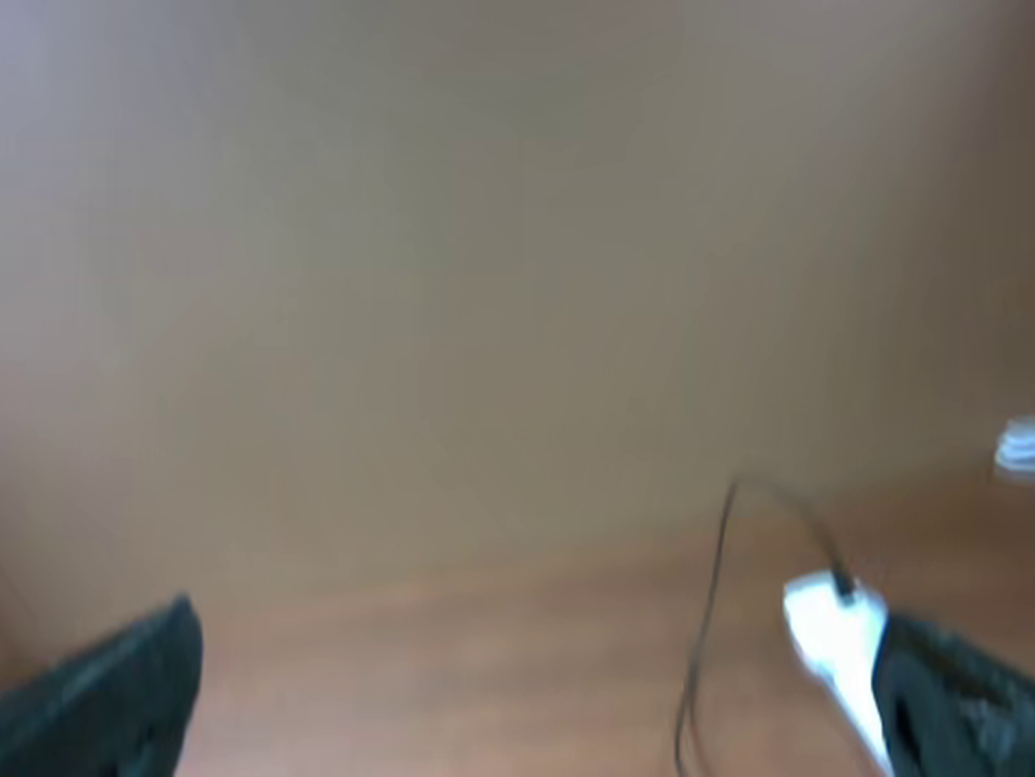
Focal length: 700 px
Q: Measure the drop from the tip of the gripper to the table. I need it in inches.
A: 15.2 inches
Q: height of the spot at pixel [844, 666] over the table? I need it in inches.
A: 1.9 inches
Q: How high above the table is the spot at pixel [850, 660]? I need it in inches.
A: 2.0 inches
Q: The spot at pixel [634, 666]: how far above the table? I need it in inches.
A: 0.0 inches
